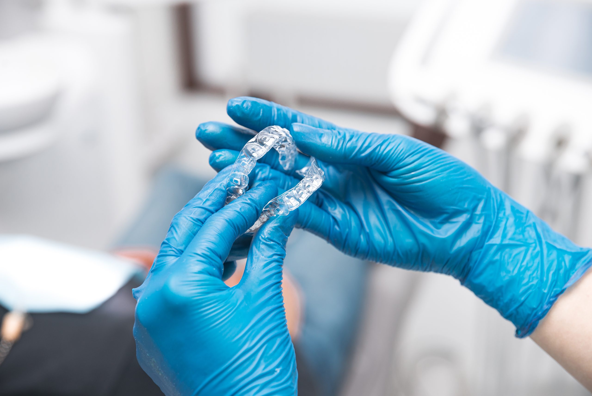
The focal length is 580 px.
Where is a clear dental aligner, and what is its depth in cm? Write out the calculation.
Location: (292, 195)
Opposite edges: (247, 233), (322, 169)
Span in pixels = sqrt((322 - 247)^2 + (233 - 169)^2) = 99 px
Actual span ≈ 4.8 cm
Distance from the camera = focal length * actual span / span in pixels = 580 * 4.8 / 99 = 28.1 cm
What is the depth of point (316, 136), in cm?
28.7
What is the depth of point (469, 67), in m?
0.364
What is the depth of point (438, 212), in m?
0.309
